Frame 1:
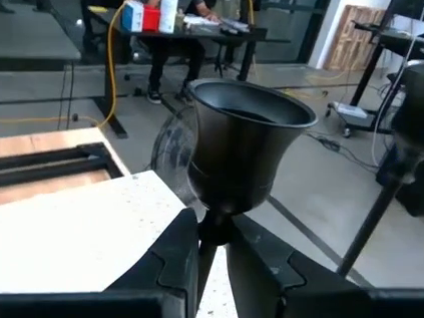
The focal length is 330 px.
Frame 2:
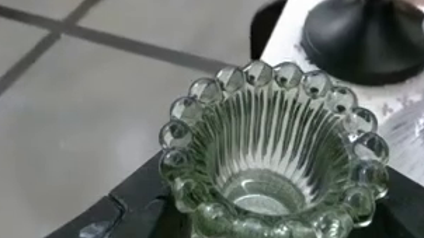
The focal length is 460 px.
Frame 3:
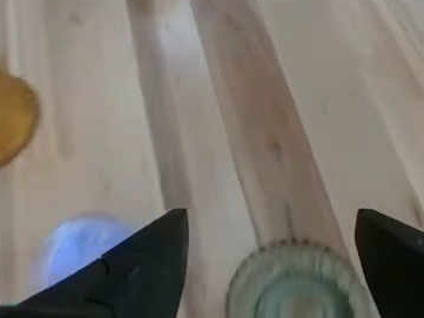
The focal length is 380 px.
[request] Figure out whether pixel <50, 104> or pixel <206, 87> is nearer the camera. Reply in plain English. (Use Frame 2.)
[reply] Pixel <206, 87> is closest.
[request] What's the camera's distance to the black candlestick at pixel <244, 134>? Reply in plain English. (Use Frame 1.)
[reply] Close to 0.08 m.
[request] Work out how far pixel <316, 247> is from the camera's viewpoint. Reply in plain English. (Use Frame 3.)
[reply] I'd say 0.19 m.
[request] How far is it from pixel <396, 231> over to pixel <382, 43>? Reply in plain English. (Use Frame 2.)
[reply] Approximately 0.17 m.
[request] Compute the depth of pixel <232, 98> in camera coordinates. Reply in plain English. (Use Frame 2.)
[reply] About 0.09 m from the camera.
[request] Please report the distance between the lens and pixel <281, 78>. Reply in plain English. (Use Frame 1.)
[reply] About 4.84 m.
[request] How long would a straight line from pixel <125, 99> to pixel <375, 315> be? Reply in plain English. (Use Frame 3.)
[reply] It's about 0.19 m.
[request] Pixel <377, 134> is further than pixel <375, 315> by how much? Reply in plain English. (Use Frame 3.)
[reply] The gap is 0.03 m.
